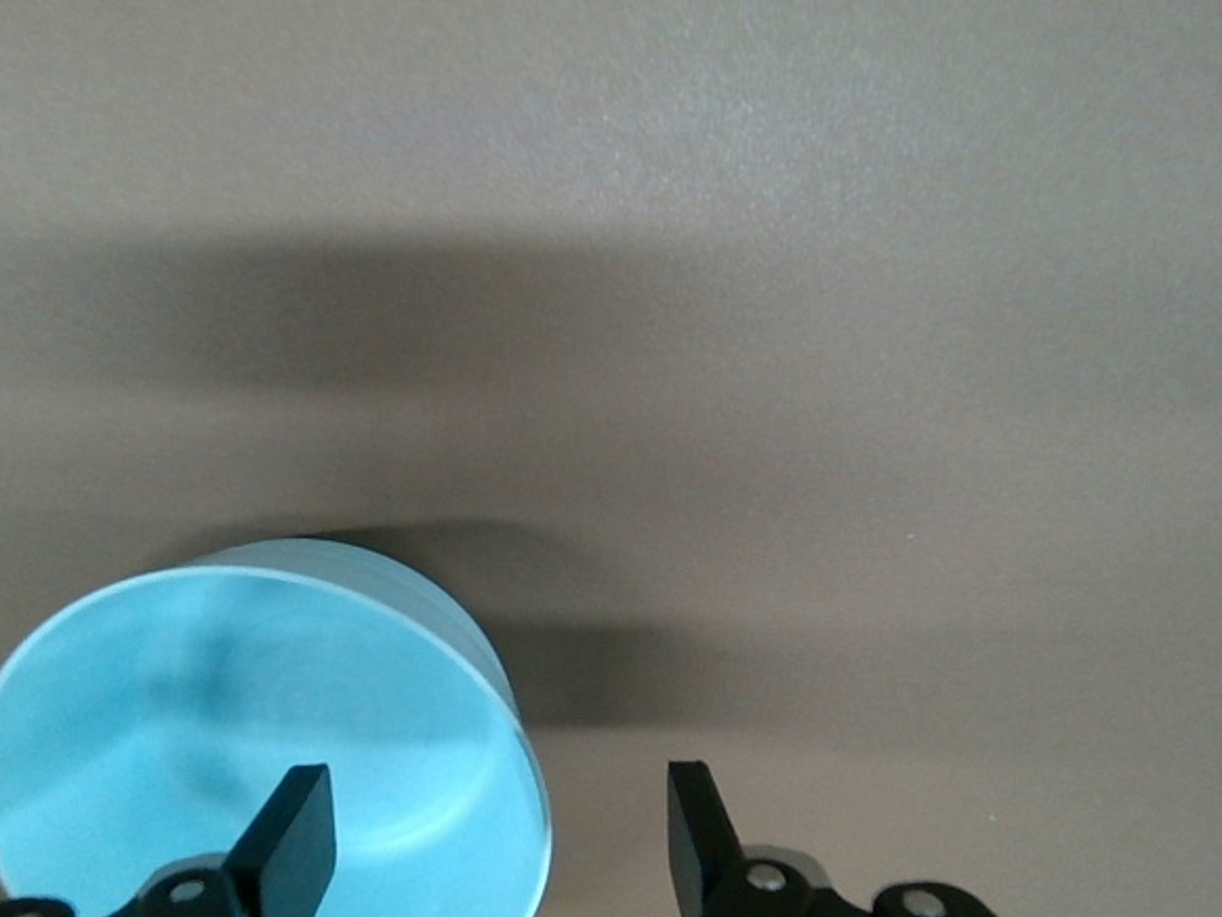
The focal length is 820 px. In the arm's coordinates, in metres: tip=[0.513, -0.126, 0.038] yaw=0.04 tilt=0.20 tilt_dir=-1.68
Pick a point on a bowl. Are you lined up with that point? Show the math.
Bowl: at (232, 724)
Spot straight below the gripper: (515, 681)
Error right in the picture ≈ -0.074 m
Error up in the picture ≈ -0.010 m
Picture right, in the arm's axes = (cos(yaw), sin(yaw)) = (cos(0.04), sin(0.04)) = (0.999, 0.040)
Picture up, in the arm's axes = (-sin(yaw), cos(yaw)) = (-0.040, 0.999)
Move = error right × picture right + error up × picture up = -0.074 × (0.999, 0.040) + (-0.010) × (-0.040, 0.999) = (-0.074, -0.013) m
Target = tip + move = (0.513, -0.126) + (-0.074, -0.013) = (0.439, -0.139) m
Length of the move = √((-0.074)² + (-0.013)²) = 0.075 m
Lined up (within 0.02 m)? 0.075 ≥ 0.02, so no
